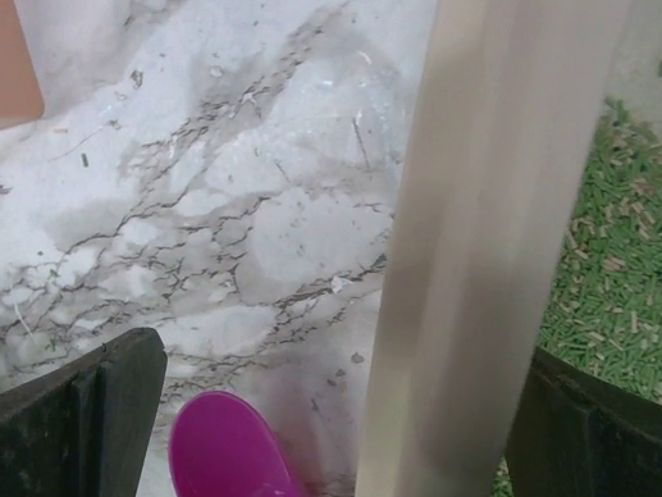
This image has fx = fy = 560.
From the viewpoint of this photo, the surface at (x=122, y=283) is 11.6 in away.
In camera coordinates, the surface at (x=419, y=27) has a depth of 8.7 in.
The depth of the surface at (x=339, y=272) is 10.0 in.
